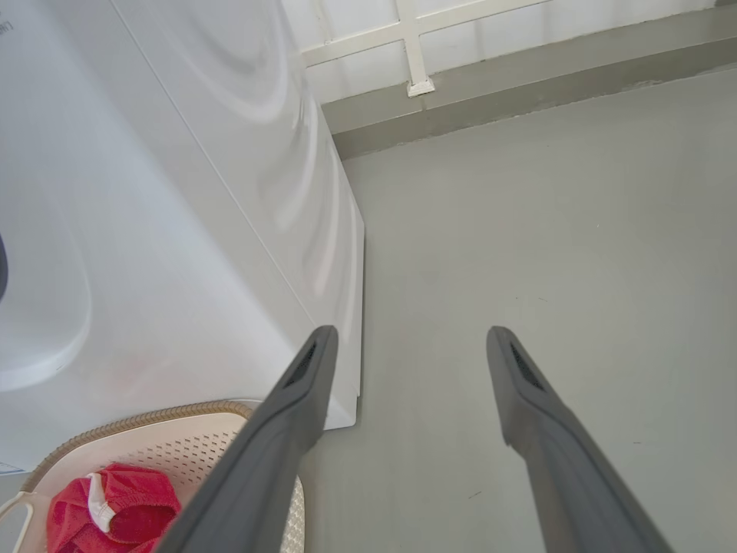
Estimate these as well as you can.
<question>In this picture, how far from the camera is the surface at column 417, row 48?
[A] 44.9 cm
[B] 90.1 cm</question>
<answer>[B] 90.1 cm</answer>
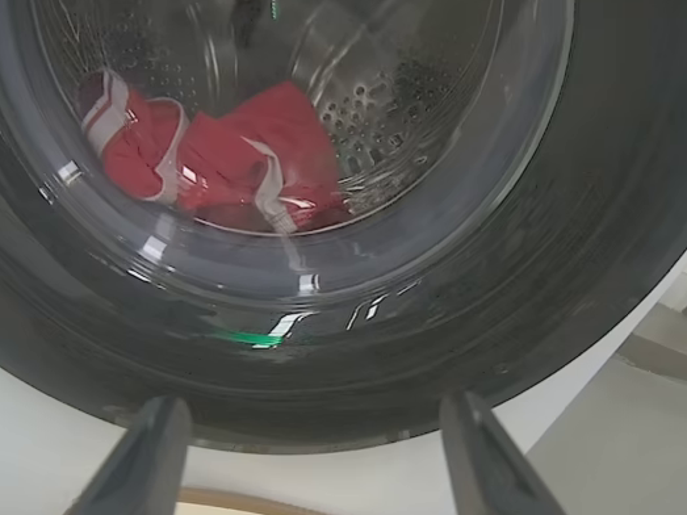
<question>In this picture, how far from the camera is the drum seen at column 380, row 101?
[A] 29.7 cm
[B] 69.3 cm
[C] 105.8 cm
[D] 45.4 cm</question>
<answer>[D] 45.4 cm</answer>
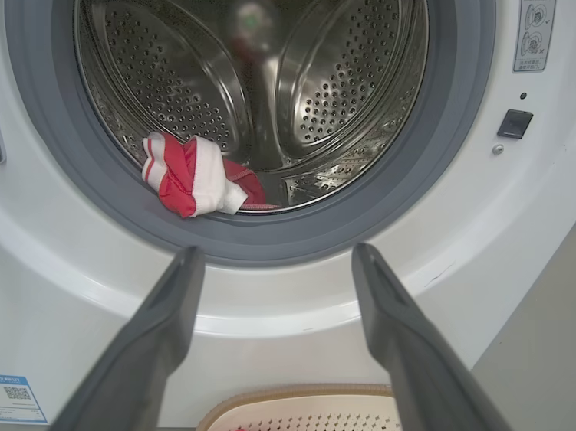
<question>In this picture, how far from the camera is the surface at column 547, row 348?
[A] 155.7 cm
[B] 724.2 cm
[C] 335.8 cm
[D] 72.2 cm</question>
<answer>[D] 72.2 cm</answer>
